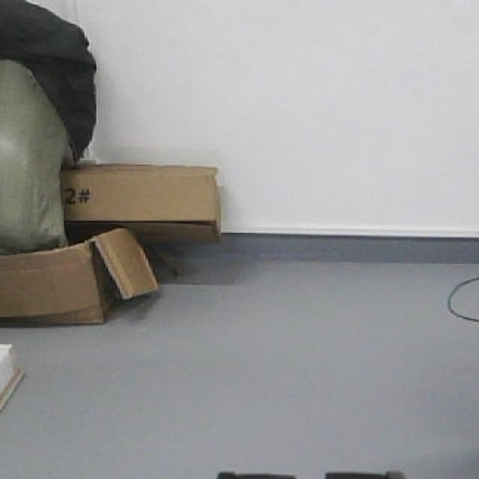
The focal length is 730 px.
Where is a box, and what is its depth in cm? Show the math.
Position in the image: (169, 203)
Endpoints: (140, 165), (140, 239)
Size in pixels = 239 - 165 = 74 px
True size ≈ 24.1 cm
Distance = focal length · true size / size in pixels = 730 · 24.1 / 74 = 237.7 cm
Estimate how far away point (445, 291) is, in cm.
248.5
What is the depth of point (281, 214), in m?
2.623
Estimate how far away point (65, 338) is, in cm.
212.6
